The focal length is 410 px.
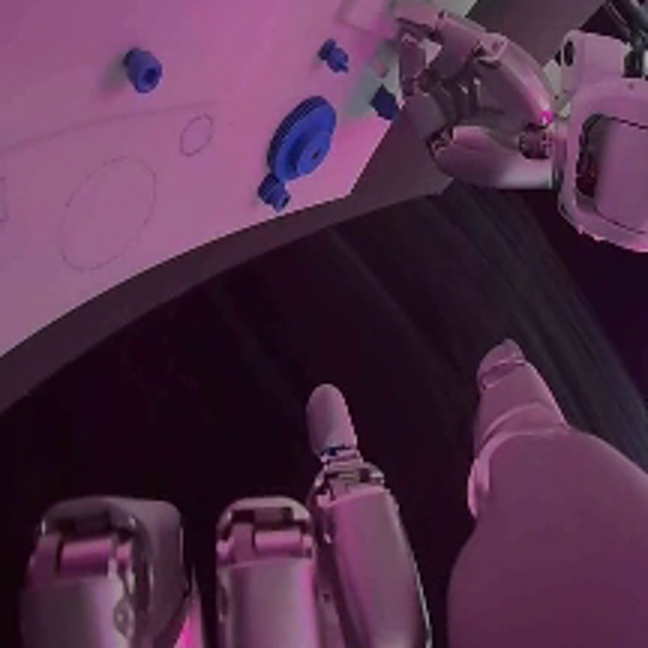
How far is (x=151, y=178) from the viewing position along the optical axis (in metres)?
0.242

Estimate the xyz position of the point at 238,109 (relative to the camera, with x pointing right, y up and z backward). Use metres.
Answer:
(-0.058, 0.111, -0.260)

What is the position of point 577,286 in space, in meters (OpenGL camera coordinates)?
(1.716, 0.297, -2.465)

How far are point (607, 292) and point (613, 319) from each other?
162 mm

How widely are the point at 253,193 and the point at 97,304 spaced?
138 mm

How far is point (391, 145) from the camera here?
0.489 meters

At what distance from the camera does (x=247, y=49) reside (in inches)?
8.94

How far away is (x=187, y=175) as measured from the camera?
0.871ft

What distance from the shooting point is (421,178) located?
67.5 cm

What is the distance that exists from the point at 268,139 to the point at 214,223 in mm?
66

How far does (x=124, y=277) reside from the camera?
27.7 centimetres

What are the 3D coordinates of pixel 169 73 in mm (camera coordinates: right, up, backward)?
(-81, 103, -198)

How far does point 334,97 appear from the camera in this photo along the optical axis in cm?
32.8

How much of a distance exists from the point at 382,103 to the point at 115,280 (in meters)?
0.250

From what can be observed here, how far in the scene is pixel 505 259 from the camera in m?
1.645

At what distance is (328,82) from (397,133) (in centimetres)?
19.1

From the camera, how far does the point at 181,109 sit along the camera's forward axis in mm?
224

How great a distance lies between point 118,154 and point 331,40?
148 millimetres
